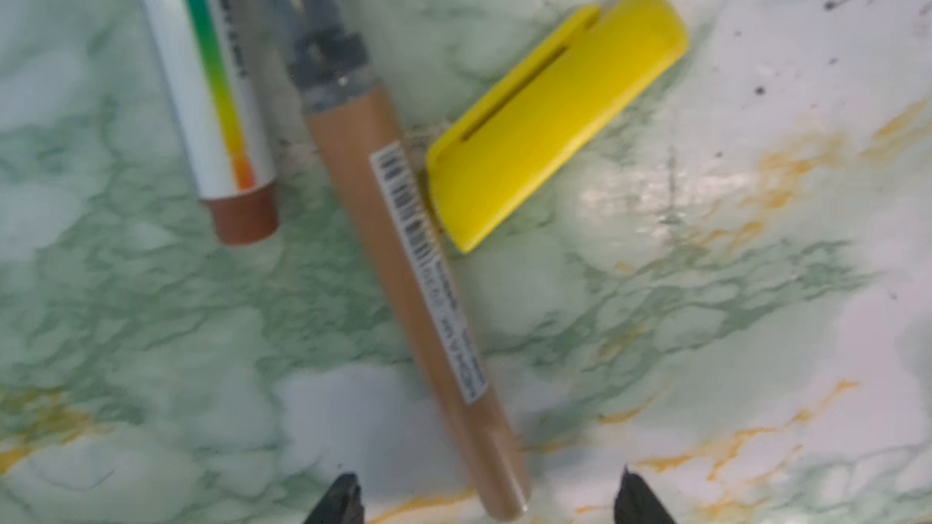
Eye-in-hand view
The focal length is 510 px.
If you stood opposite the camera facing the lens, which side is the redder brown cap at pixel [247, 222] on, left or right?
Right
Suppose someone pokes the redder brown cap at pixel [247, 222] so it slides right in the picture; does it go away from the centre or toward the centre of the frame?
Toward the centre
